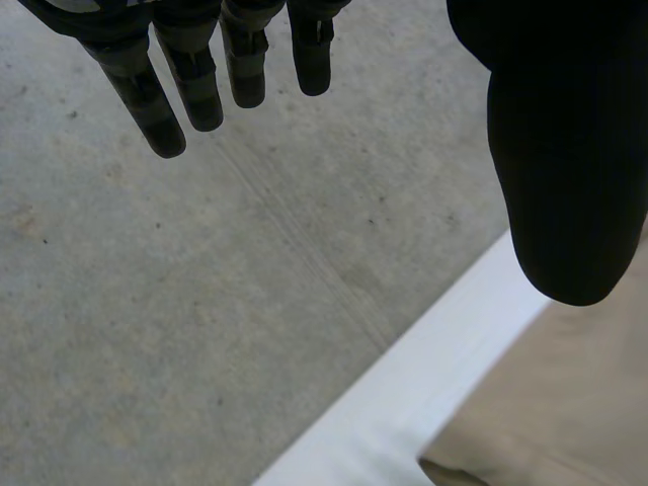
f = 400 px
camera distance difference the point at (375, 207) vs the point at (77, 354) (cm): 14.0
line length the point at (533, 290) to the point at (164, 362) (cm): 42.0
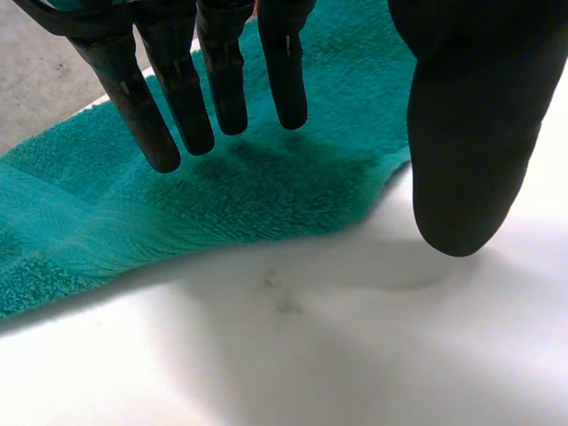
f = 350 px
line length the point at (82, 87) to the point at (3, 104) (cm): 13.4
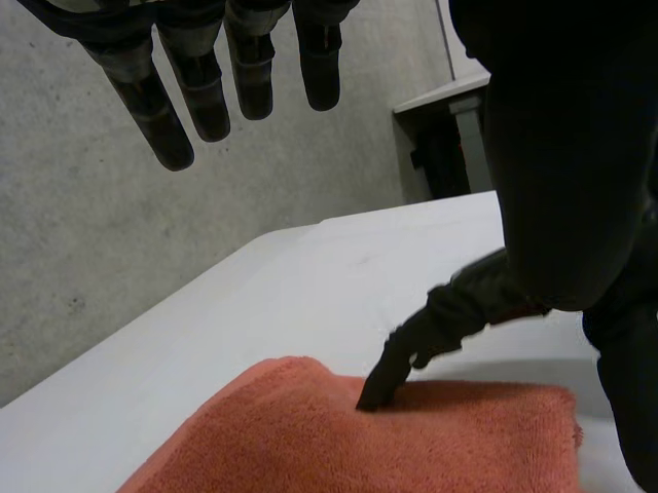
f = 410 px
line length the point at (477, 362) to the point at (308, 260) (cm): 38.2
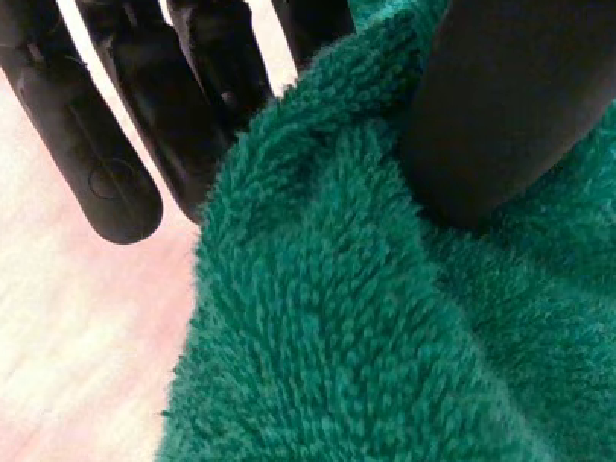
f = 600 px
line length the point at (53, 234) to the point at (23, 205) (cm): 3.9
